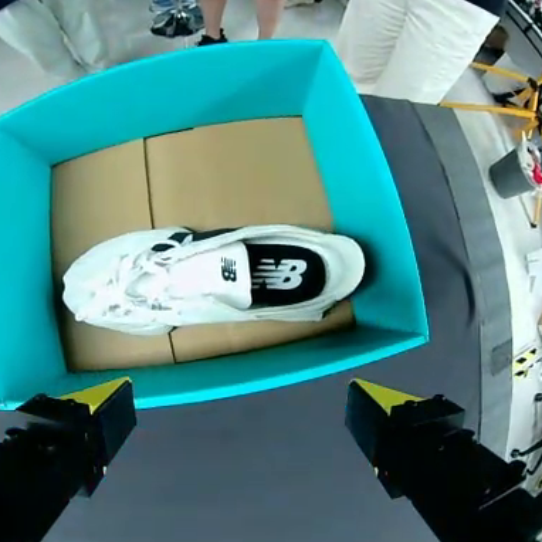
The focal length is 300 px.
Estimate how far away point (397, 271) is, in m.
0.222
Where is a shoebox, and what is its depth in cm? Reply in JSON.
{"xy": [193, 84], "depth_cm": 26.4}
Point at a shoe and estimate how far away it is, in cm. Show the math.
Position in the image: (179, 283)
Opposite edges: (210, 235), (217, 322)
Apparent size = sqrt((217 - 210)^2 + (322 - 235)^2) = 87 px
Actual size ≈ 7.0 cm
Distance = focal length * actual size / apparent size = 300 * 7.0 / 87 = 24.1 cm
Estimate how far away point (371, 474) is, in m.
0.311
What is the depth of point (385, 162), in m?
0.210
